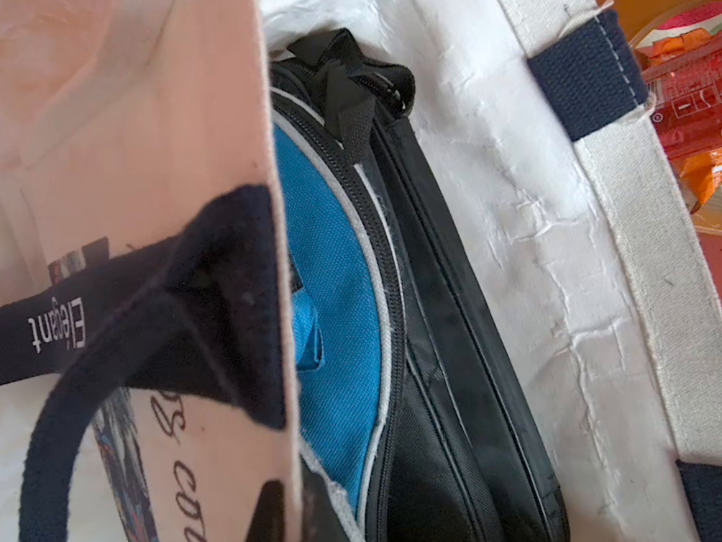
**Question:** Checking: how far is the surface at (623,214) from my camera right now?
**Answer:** 22.8 cm

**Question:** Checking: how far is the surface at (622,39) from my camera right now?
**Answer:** 19.7 cm

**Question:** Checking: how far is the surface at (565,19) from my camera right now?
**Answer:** 20.0 cm

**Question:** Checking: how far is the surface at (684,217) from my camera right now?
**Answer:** 22.1 cm

